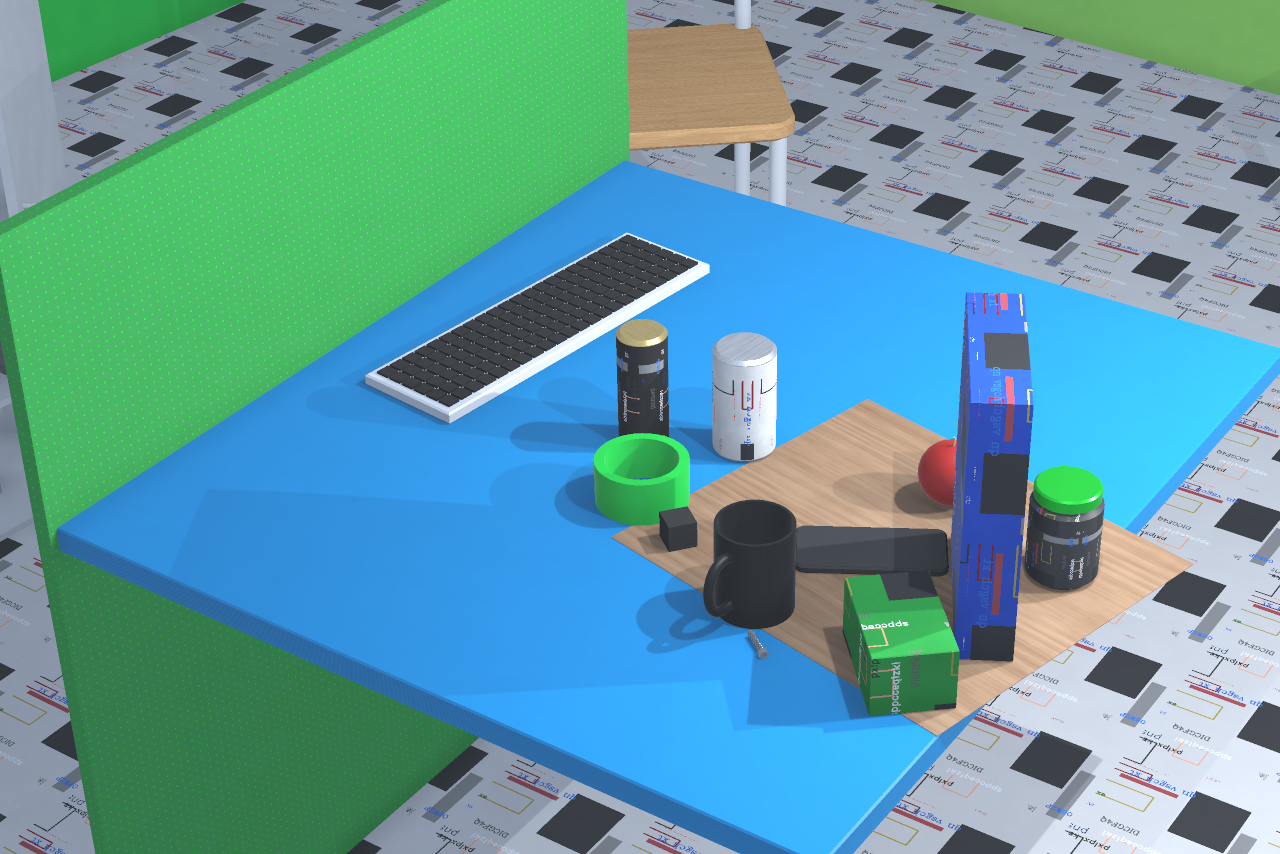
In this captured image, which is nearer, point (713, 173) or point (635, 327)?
point (635, 327)

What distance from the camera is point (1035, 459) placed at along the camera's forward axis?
2.493 metres

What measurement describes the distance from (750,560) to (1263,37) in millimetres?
3050

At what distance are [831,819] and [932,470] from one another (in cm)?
48.0

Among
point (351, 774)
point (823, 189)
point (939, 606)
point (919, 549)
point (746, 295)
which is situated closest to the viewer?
point (939, 606)

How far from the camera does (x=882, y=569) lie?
2.320m

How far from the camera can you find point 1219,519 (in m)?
3.632

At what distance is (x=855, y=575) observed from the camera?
2.324 m

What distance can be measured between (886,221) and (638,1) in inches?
46.56

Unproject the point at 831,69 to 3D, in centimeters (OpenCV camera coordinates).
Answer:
(40.3, -75.2, 506.6)

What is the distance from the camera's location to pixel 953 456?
238.8cm

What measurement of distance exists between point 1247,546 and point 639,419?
55.77 inches

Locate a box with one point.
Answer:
(991,475)

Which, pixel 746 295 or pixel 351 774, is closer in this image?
pixel 746 295

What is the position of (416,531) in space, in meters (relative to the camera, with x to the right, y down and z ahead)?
(-0.223, 0.104, 2.403)

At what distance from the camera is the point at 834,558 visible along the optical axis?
2335 millimetres

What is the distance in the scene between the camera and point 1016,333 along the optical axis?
2.160m

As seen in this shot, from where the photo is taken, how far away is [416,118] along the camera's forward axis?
2.716m
